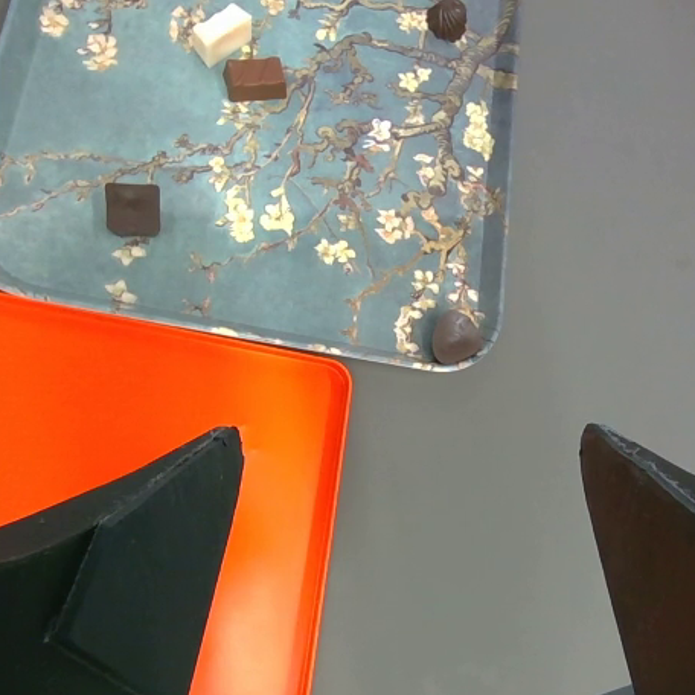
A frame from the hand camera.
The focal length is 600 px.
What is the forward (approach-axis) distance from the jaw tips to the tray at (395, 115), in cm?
30.5 cm
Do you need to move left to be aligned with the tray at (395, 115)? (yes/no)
Yes
